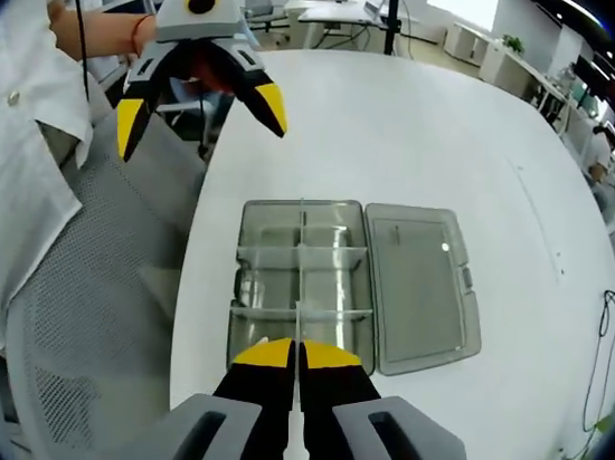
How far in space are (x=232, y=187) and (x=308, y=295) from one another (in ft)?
0.567

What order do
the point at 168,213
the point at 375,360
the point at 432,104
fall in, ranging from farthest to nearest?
the point at 432,104 > the point at 168,213 > the point at 375,360

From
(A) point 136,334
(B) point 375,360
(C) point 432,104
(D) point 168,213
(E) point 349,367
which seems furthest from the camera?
(C) point 432,104

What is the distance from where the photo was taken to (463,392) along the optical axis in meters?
0.169

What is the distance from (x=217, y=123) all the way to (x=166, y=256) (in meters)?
0.802

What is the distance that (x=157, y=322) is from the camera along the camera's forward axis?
0.213m

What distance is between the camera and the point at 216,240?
10.25 inches

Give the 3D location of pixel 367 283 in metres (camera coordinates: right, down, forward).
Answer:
(0.053, 0.047, 0.201)

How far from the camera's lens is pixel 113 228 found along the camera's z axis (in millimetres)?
191

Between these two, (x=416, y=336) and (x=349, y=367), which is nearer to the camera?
(x=349, y=367)

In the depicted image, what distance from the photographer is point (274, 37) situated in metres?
2.700

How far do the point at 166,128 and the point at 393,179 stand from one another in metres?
0.315

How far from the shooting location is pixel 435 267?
0.720 feet

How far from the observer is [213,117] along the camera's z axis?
0.800m

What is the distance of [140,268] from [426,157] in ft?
1.393

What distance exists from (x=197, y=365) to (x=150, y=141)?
0.876 feet

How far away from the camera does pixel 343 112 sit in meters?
0.385

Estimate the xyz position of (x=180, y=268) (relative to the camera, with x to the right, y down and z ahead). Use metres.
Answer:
(-0.162, 0.049, 0.269)

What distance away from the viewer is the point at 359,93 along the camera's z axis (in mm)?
424

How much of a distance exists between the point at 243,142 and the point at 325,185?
155 mm

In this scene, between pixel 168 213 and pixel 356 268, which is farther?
pixel 168 213

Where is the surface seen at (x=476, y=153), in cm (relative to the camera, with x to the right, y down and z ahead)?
(32.2, -14.6, 34.7)

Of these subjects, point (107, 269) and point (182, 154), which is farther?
point (182, 154)
